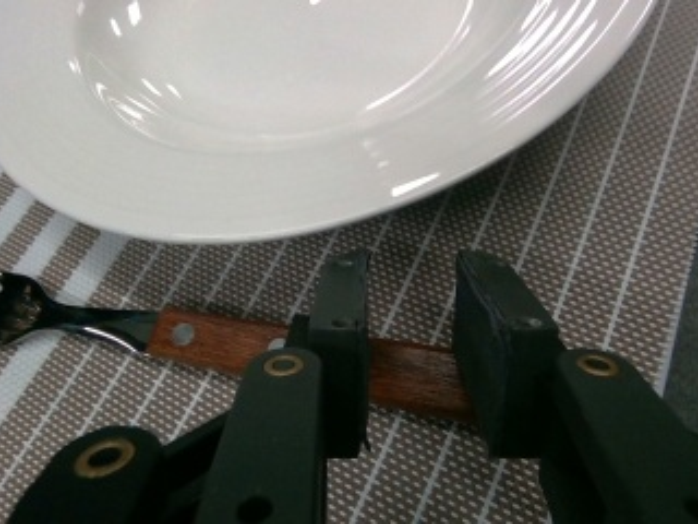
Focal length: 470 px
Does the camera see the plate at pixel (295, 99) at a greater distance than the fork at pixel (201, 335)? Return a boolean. True
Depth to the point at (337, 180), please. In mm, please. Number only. 108
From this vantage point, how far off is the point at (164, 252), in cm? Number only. 15.1
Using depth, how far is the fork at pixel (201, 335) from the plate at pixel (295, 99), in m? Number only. 0.079
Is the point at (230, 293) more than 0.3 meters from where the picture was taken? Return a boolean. False
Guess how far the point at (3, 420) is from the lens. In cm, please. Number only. 13.8
